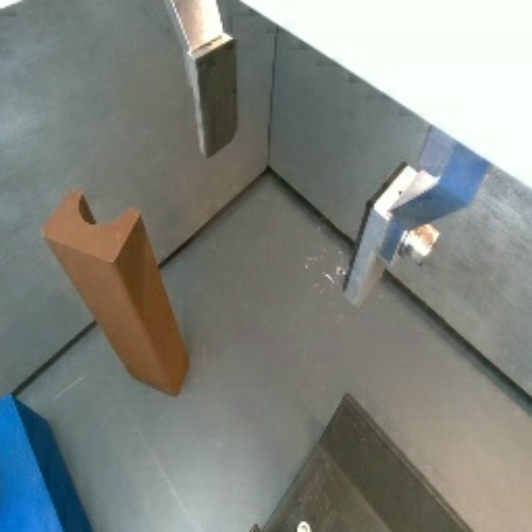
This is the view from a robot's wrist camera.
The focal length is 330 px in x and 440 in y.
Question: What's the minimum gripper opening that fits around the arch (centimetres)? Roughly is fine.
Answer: approx. 6 cm

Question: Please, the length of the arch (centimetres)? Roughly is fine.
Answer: approx. 15 cm

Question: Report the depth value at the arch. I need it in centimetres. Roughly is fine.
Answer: approx. 18 cm

